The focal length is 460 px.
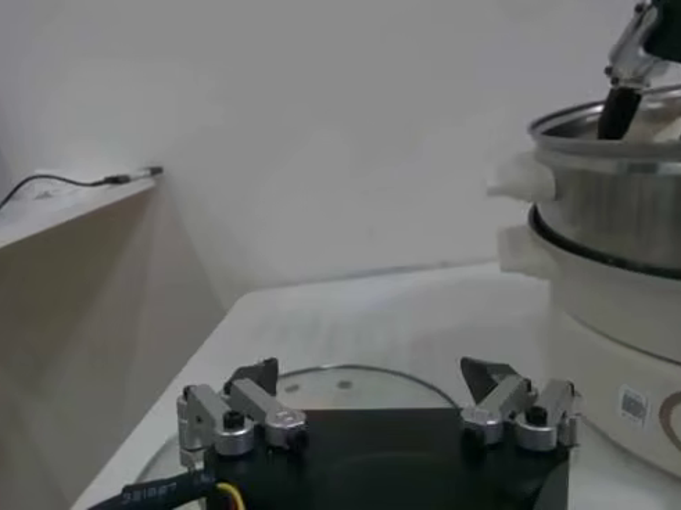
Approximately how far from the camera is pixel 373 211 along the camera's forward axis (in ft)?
2.21

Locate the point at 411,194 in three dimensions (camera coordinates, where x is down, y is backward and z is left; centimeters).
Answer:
(-8.7, -65.8, -10.2)

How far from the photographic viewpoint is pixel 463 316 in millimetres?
534

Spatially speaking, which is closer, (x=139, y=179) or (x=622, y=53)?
(x=622, y=53)

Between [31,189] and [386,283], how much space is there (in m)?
0.55

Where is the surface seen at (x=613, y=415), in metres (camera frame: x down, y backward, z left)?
(0.108, -0.301, -0.184)

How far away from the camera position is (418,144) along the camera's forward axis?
24.88 inches

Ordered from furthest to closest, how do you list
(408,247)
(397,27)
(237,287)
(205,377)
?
1. (237,287)
2. (408,247)
3. (397,27)
4. (205,377)

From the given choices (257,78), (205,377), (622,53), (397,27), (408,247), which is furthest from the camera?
(408,247)

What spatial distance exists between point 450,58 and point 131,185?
47.1 cm

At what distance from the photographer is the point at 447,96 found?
0.60 m

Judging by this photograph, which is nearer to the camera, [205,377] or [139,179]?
[205,377]

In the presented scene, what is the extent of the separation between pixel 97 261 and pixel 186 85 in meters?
0.34

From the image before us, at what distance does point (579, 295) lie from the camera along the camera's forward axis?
0.31m

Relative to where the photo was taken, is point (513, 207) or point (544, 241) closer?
point (544, 241)

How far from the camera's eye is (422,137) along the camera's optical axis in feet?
2.06

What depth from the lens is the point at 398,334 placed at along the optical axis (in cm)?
52.6

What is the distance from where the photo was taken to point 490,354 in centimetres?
45.6

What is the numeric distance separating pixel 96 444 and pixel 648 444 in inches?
38.45

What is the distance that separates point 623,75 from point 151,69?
59.6cm

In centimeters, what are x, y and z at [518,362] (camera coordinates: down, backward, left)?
(10.3, -43.3, -17.0)

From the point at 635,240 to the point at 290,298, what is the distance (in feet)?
1.63

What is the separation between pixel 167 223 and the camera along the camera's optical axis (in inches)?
28.82
